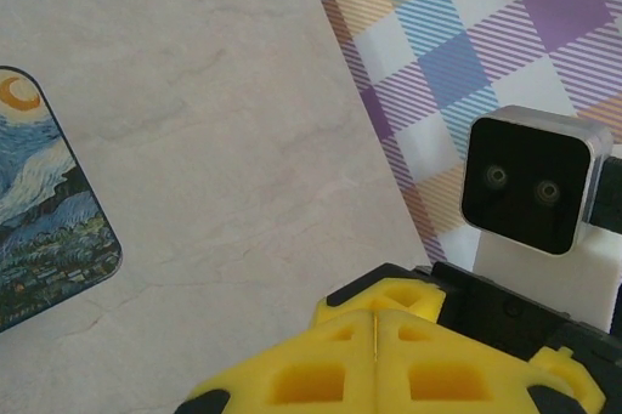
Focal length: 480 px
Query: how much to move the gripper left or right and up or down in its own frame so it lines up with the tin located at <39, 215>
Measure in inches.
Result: left 6.7, down 2.4
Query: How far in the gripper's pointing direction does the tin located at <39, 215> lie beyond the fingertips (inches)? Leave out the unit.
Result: 5.4
